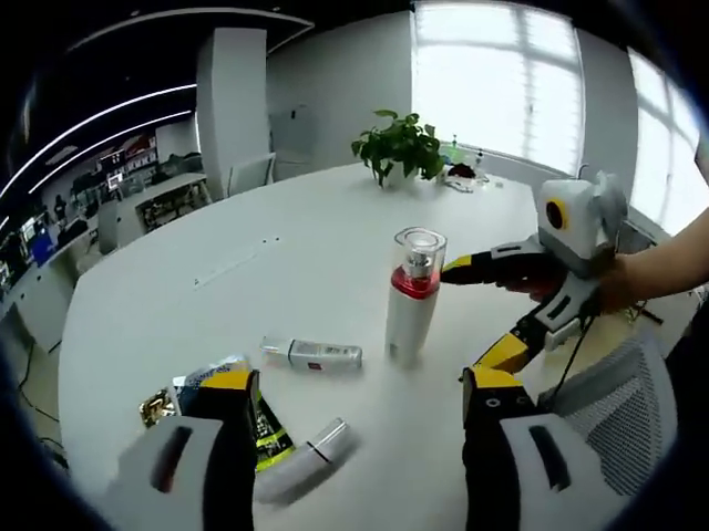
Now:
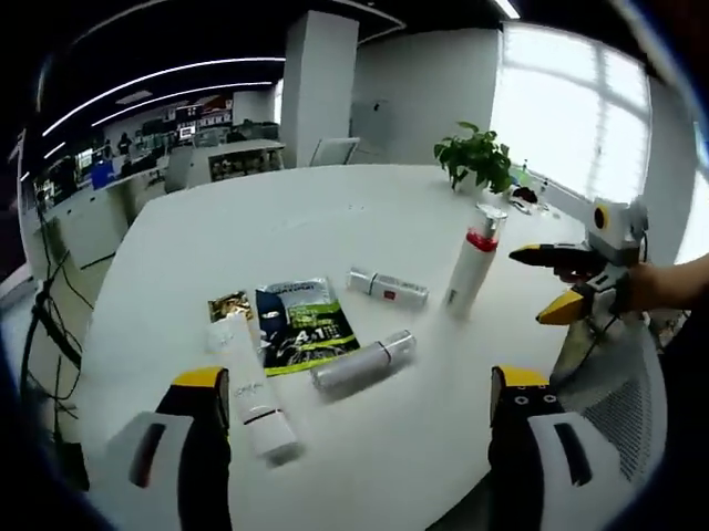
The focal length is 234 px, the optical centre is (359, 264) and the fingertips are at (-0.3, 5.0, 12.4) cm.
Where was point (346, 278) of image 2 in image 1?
[261, 354]
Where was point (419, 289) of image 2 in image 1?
[348, 350]
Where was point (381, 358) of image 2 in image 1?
[316, 461]
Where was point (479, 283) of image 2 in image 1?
[425, 325]
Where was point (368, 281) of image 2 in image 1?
[284, 356]
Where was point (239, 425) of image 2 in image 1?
out of view
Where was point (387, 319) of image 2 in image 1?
[320, 394]
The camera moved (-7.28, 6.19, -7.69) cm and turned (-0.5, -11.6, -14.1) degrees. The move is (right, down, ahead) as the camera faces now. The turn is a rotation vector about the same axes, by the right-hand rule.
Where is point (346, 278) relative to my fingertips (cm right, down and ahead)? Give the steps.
In image 1: (261, 354)
Lens distortion: too large to triangulate
Depth ≈ 39.0 cm
Right of the camera = (x - centre x) × depth / focal length = (346 - 359) × 39.0 / 234 = -2.2 cm
Down from the camera = (y - centre y) × depth / focal length = (278 - 264) × 39.0 / 234 = 2.3 cm
Offset = (right, down, depth) - fingertips = (-2.2, 2.3, 39.0) - (-0.3, 5.0, 12.4) = (-1.9, -2.7, 26.6) cm
Between the fingers? no
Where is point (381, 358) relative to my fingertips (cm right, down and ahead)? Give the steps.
In image 1: (316, 461)
Lens distortion: too large to triangulate
Depth ≈ 23.6 cm
Right of the camera ≈ 2.4 cm
Down from the camera ≈ 10.1 cm
Offset = (right, down, depth) - fingertips = (2.4, 10.1, 23.6) - (-0.3, 5.0, 12.4) = (2.7, 5.1, 11.2) cm
Between the fingers? no
